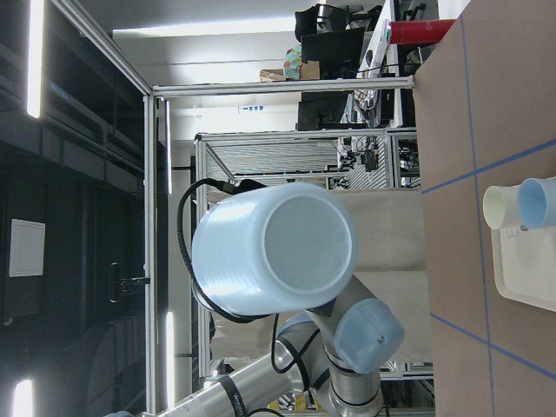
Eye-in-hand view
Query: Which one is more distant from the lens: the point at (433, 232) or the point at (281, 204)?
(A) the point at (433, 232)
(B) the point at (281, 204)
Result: (A)
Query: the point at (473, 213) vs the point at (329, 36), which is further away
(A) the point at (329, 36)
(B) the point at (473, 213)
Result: (A)
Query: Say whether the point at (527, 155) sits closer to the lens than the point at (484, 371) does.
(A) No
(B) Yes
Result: (B)
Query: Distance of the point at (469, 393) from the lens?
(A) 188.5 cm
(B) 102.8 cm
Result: (B)
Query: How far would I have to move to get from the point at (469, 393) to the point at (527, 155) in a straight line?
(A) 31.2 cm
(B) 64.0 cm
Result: (B)
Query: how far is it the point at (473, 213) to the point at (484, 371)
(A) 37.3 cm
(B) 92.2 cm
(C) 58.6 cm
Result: (A)
